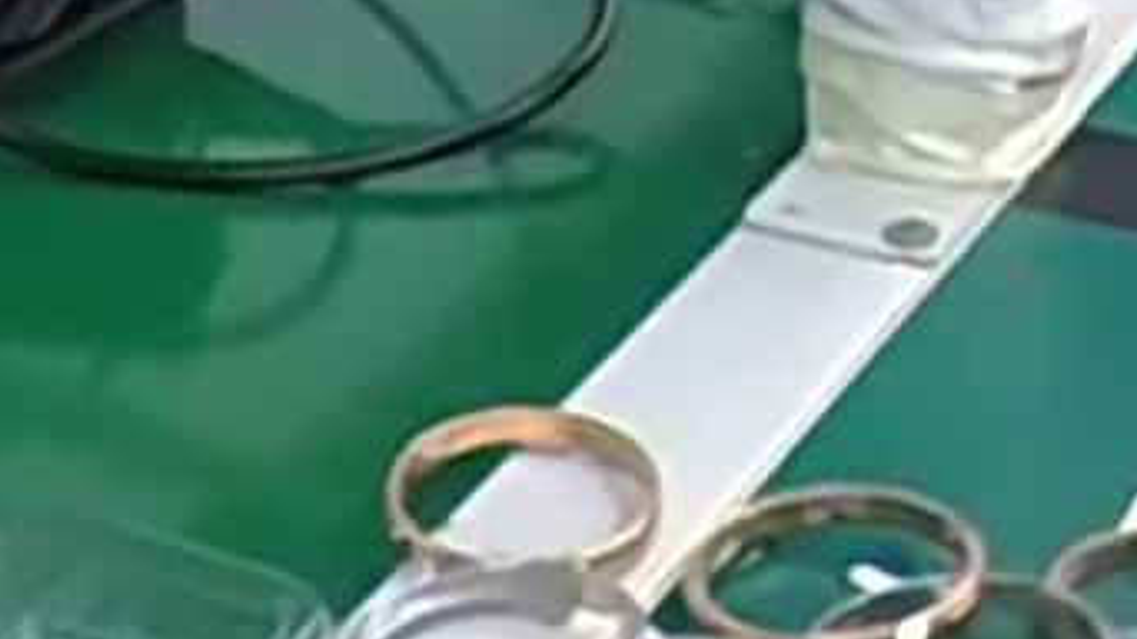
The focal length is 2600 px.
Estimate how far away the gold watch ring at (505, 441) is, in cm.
43.3
